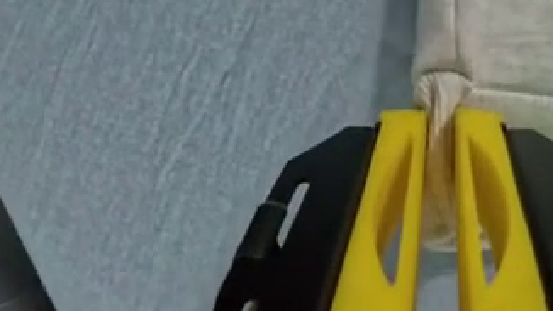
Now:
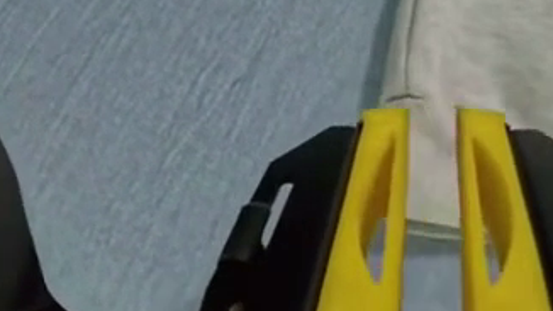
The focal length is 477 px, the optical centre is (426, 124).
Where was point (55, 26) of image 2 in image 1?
[21, 41]
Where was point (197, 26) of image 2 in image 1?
[172, 14]
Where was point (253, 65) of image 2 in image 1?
[243, 51]
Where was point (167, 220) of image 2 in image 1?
[170, 249]
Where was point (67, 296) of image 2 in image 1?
out of view
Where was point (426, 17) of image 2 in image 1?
out of view
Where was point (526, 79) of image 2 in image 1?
out of view
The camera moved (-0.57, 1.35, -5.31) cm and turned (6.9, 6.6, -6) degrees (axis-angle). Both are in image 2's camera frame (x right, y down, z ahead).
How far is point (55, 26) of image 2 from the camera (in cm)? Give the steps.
In image 1: (21, 41)
Lens distortion: too large to triangulate
Depth ≈ 21.2 cm
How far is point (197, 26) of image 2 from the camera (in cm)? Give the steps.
In image 1: (172, 14)
Lens distortion: too large to triangulate
Depth ≈ 22.8 cm
